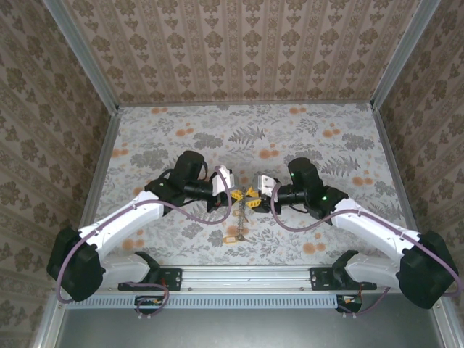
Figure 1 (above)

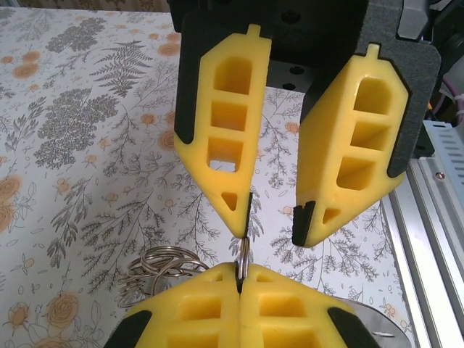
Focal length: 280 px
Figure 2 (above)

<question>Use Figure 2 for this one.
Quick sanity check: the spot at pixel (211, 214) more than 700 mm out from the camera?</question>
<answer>No.</answer>
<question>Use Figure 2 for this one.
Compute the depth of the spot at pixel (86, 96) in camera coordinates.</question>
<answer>427 mm.</answer>
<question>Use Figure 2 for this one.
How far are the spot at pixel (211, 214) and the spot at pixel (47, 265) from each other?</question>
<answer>171 mm.</answer>
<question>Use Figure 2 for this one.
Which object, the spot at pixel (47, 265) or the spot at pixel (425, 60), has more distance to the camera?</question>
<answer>The spot at pixel (47, 265).</answer>
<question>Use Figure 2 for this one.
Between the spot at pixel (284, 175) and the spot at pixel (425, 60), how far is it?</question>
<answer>261 mm.</answer>
